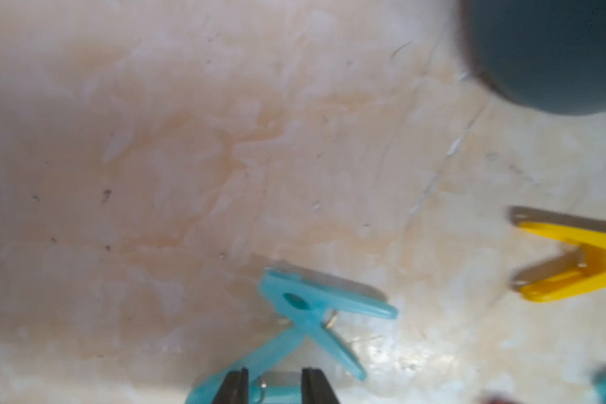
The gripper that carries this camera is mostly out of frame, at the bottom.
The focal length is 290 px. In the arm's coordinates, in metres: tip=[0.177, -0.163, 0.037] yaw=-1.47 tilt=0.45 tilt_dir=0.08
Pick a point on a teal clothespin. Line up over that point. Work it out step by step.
Teal clothespin: at (301, 300)
Going straight down, the gripper lands at: (272, 345)
Offset right in the picture ≈ 0.012 m
Offset up in the picture ≈ 0.020 m
Picture right, in the arm's axes = (cos(yaw), sin(yaw)) = (cos(-1.47), sin(-1.47)) = (0.101, -0.995)
Picture up, in the arm's axes = (-sin(yaw), cos(yaw)) = (0.995, 0.101)
Move = offset right · picture right + offset up · picture up = 0.012 · (0.101, -0.995) + 0.020 · (0.995, 0.101) = (0.021, -0.010) m
Target = tip + move = (0.177, -0.163) + (0.021, -0.010) = (0.198, -0.173) m
Distance to move = √(0.021² + (-0.010)²) = 0.023 m
Lined up to begin with (within 0.02 m)? 0.023 ≥ 0.02, so no
